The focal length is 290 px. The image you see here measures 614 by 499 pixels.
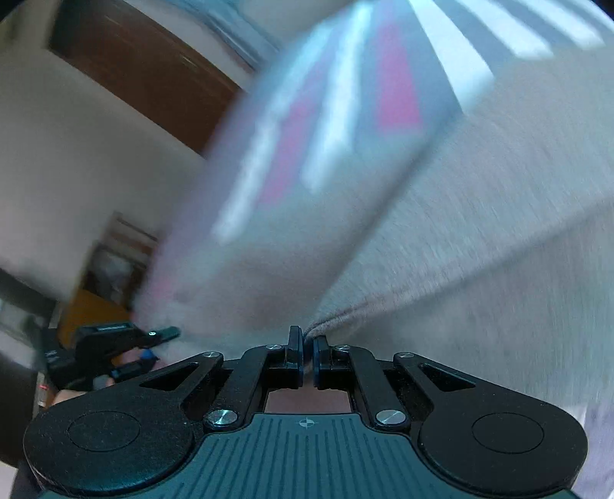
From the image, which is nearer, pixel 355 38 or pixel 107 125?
pixel 355 38

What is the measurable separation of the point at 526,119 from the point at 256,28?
1.69 m

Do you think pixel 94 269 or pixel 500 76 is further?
pixel 94 269

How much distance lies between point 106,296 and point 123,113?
146.7cm

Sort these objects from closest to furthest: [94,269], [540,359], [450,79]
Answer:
[540,359] < [450,79] < [94,269]

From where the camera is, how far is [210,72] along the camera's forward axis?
57.22 inches

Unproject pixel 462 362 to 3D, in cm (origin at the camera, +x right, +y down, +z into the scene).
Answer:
(7.3, 4.7, 11.7)

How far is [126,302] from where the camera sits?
1.58m

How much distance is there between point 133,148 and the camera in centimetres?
181.0

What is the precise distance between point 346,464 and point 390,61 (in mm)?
461

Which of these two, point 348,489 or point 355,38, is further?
point 355,38

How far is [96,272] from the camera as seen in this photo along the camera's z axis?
1488 mm

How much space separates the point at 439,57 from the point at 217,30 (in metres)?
1.50

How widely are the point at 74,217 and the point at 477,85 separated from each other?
2.15 m

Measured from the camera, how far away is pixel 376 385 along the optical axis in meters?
0.07

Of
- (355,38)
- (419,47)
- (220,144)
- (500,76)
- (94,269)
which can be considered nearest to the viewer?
(500,76)

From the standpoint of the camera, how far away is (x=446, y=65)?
0.817 ft

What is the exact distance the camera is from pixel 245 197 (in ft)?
1.39

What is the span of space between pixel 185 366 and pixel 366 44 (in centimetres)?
59.5

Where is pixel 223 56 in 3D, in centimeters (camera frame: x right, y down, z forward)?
(-51.8, -126.7, 133.5)

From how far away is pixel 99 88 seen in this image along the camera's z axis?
1.53 meters

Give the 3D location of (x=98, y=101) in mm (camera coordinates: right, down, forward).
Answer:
(-1698, -1313, 1537)

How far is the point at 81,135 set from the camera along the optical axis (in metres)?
1.45
